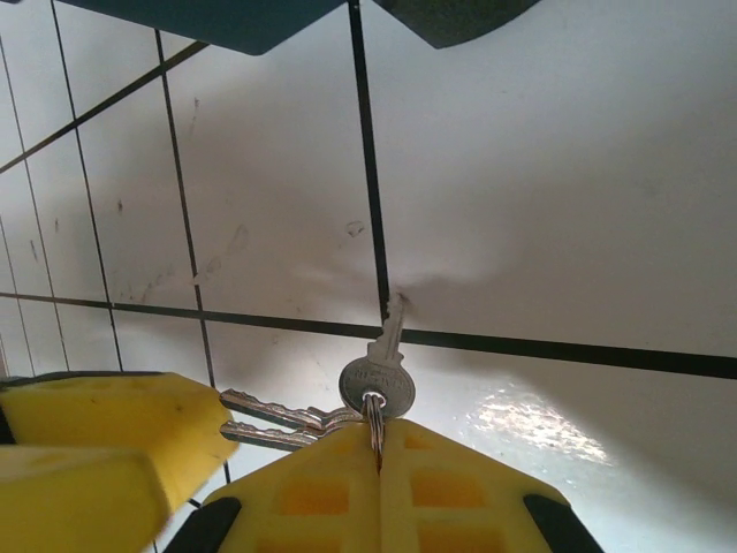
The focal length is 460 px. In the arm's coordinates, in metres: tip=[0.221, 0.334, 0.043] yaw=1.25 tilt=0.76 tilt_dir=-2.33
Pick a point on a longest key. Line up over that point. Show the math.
Longest key: pixel (374, 373)
Where the gripper would land: (457, 399)
Offset right in the picture ≈ -0.009 m
Offset up in the picture ≈ 0.011 m
Picture right, in the arm's axes = (cos(yaw), sin(yaw)) = (cos(1.25), sin(1.25)) = (0.315, 0.949)
Picture up, in the arm's axes = (-sin(yaw), cos(yaw)) = (-0.949, 0.315)
Move = offset right × picture right + offset up × picture up = -0.009 × (0.315, 0.949) + 0.011 × (-0.949, 0.315) = (-0.013, -0.005) m
Goal = tip + move = (0.221, 0.334) + (-0.013, -0.005) = (0.208, 0.329) m
Distance to move = √((-0.013)² + (-0.005)²) = 0.014 m
Already lined up (within 0.02 m)? 0.014 < 0.02, so yes
